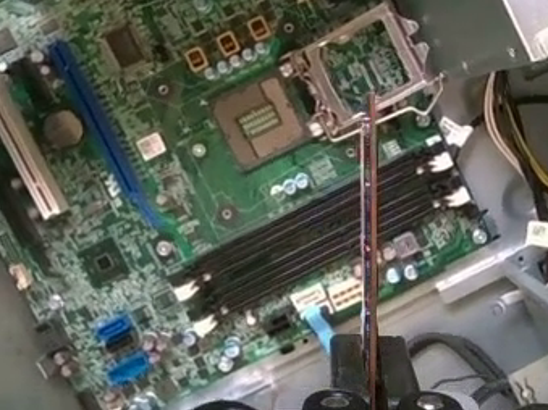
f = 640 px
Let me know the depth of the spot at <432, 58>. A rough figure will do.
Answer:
~315 mm
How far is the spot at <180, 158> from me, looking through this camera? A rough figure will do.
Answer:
~349 mm
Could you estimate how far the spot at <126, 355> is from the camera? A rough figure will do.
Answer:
~364 mm
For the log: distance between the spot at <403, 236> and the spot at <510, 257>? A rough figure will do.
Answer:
~65 mm
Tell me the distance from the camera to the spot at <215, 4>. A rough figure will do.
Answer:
~336 mm
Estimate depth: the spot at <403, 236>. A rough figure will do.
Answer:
~344 mm
